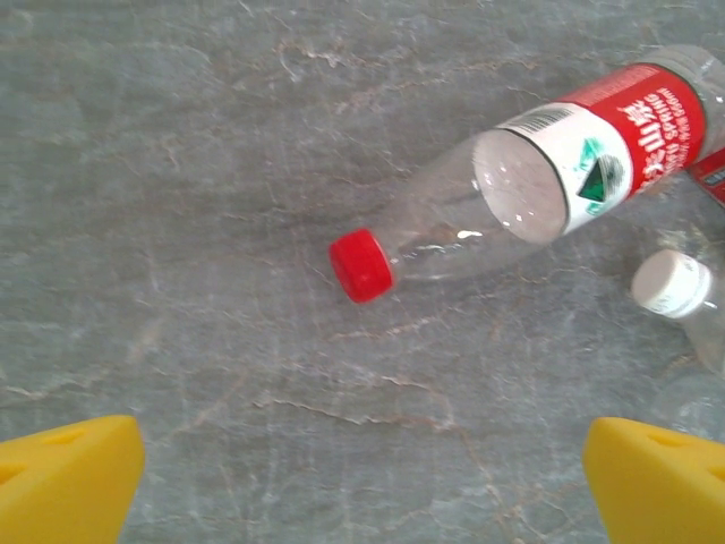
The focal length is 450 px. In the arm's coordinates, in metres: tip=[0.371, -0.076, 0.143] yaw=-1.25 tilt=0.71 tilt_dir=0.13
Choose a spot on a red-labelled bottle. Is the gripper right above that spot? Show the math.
Red-labelled bottle: at (532, 183)
Where the gripper would land: (324, 408)
Gap right in the image ≈ 0.088 m
Gap up in the image ≈ 0.096 m
Image right, in the arm's axes = (cos(yaw), sin(yaw)) = (cos(-1.25), sin(-1.25)) = (0.315, -0.949)
Image up, in the arm's axes = (-sin(yaw), cos(yaw)) = (0.949, 0.315)
Move = gap right × image right + gap up × image up = 0.088 × (0.315, -0.949) + 0.096 × (0.949, 0.315) = (0.119, -0.053) m
New position = tip + move = (0.371, -0.076) + (0.119, -0.053) = (0.490, -0.129) m
Distance to move = √(0.119² + (-0.053)²) = 0.130 m
Lined up (within 0.02 m)? 0.130 ≥ 0.02, so no
